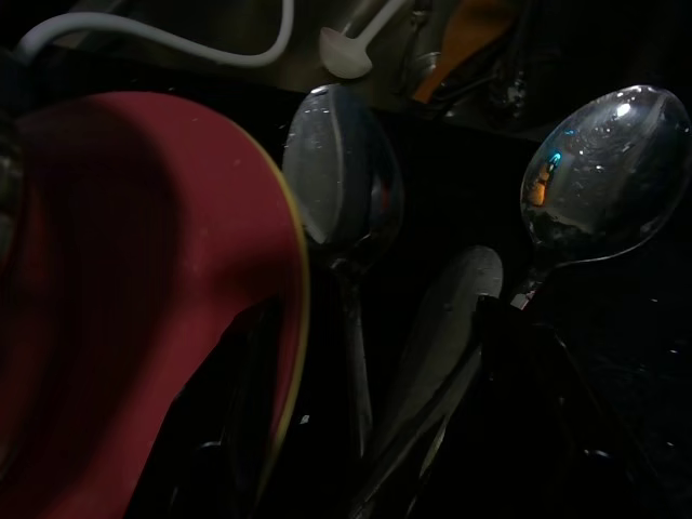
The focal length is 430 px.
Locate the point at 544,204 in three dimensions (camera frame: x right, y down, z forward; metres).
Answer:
(0.066, -0.019, 0.143)

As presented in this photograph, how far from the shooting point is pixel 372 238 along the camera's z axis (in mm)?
142

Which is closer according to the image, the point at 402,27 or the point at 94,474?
the point at 94,474

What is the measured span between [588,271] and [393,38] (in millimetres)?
502

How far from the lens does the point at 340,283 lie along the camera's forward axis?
5.40 inches

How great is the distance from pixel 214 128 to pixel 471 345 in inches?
4.77

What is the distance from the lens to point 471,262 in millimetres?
133

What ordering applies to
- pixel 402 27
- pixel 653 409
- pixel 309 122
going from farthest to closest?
pixel 402 27
pixel 309 122
pixel 653 409

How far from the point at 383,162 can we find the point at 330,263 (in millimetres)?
39

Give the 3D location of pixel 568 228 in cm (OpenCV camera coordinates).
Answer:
(7.1, -1.1, 13.8)

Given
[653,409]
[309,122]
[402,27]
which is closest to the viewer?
[653,409]

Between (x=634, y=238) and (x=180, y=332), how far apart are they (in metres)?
0.14

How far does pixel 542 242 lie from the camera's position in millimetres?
140

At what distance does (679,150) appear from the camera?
0.13m

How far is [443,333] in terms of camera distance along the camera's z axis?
0.12m

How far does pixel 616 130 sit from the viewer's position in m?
0.14

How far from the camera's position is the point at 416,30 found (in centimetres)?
54.2

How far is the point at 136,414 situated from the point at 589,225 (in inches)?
5.92

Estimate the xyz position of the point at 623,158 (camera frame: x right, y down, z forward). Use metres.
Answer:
(0.086, -0.032, 0.133)

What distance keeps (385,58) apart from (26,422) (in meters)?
0.53

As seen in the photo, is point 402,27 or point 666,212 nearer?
point 666,212

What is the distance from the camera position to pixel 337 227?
5.53 inches

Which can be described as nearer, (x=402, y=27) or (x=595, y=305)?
(x=595, y=305)
